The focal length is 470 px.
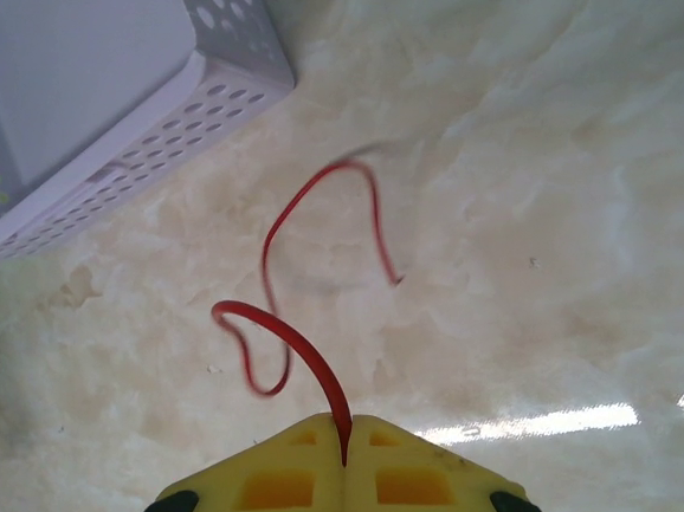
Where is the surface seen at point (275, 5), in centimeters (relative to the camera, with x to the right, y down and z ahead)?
(-3.5, -13.0, 24.2)

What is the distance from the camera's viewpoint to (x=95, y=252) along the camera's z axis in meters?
0.326

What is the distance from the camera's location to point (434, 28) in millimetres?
210

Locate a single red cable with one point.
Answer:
[308,357]

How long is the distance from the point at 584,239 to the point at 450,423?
0.358ft

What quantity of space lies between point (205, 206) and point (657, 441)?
0.256 metres

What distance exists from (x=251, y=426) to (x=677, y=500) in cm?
21.9

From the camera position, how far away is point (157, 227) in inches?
11.72

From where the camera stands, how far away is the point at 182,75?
170 millimetres

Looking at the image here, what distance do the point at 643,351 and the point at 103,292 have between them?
12.80 inches

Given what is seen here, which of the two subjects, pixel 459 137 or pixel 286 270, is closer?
pixel 459 137

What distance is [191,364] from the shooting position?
0.987 ft

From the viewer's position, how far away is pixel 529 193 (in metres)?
0.202

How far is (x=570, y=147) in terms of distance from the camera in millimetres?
193

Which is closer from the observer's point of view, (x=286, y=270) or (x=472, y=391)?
(x=472, y=391)

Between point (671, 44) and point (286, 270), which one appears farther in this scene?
point (286, 270)

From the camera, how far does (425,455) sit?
0.239 feet

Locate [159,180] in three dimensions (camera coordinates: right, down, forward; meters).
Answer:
(-0.114, -0.047, 0.290)
